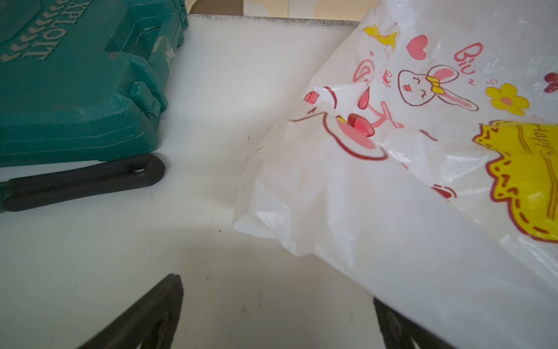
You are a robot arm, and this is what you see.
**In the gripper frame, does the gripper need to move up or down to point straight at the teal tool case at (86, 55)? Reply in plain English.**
You'd move up.

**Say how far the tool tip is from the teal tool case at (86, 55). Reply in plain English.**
About 22.5 cm straight-line.

